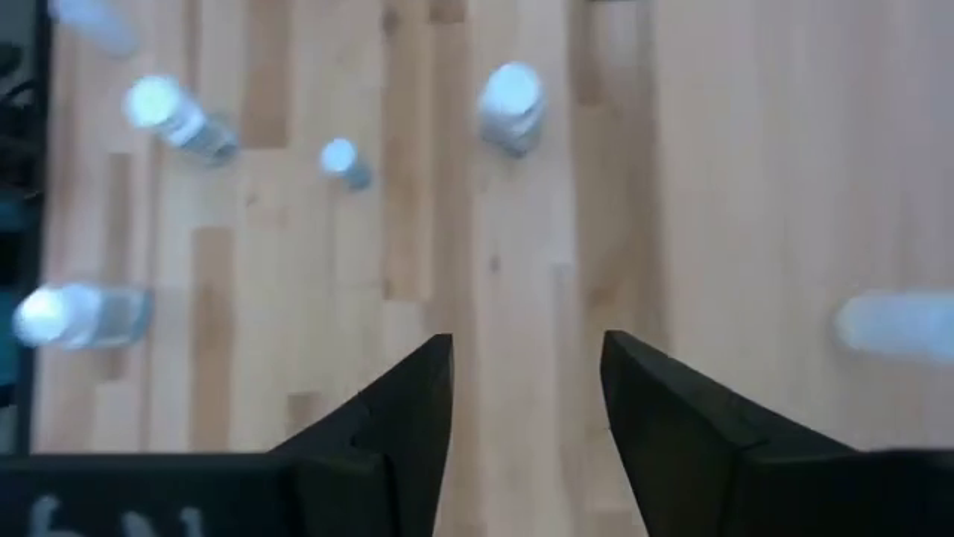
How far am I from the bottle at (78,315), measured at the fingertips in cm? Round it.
41
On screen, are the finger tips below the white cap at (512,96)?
yes
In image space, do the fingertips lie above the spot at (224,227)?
no
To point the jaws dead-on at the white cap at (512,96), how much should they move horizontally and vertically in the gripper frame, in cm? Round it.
right: 1 / up: 5
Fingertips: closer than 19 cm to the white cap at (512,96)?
no
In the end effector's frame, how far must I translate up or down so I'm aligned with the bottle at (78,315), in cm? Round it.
down: 10
